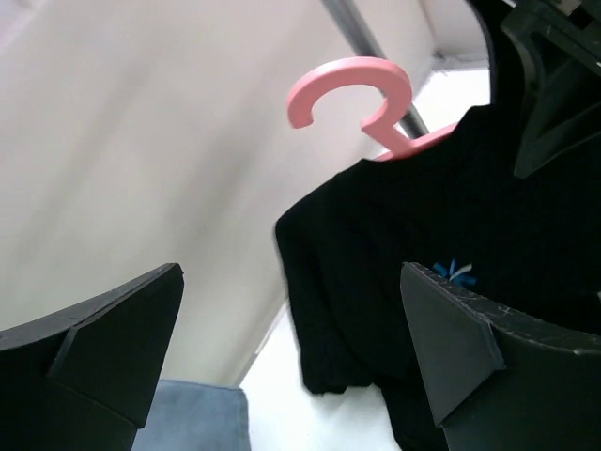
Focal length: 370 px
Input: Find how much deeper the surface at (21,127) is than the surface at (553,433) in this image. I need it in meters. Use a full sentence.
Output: The range offset of the surface at (21,127) beyond the surface at (553,433) is 0.344 m.
